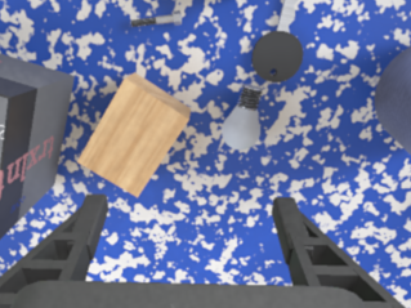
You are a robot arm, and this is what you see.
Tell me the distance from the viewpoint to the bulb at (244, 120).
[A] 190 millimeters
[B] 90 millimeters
A
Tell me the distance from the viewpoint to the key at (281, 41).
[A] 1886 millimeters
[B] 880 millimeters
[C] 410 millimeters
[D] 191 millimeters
D
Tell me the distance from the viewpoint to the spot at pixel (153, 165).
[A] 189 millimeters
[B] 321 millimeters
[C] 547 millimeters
A
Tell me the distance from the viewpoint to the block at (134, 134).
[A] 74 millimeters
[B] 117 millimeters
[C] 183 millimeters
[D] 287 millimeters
C
